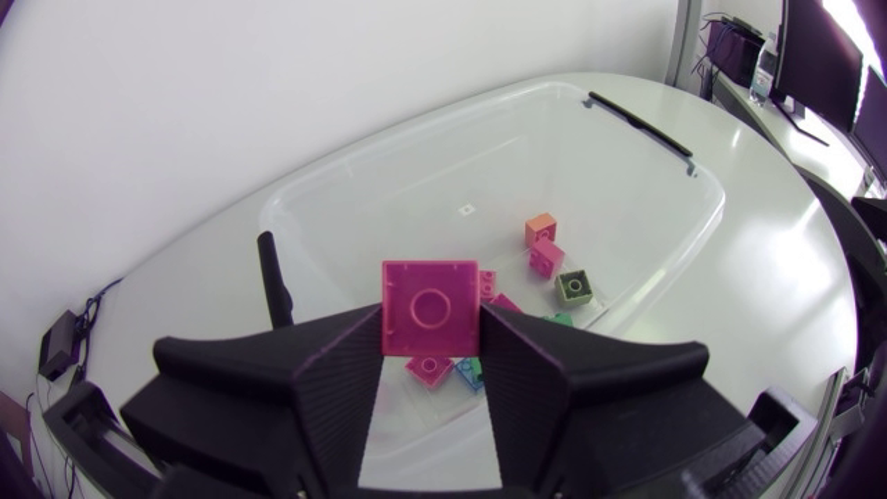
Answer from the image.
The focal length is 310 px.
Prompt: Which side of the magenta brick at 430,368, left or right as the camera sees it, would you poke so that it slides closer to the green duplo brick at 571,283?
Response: left

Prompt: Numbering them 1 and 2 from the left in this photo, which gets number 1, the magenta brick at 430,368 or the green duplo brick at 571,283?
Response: the magenta brick

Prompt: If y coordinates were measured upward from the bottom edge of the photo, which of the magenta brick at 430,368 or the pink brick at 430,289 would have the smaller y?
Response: the magenta brick

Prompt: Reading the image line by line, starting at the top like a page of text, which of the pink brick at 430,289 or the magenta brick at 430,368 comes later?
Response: the magenta brick

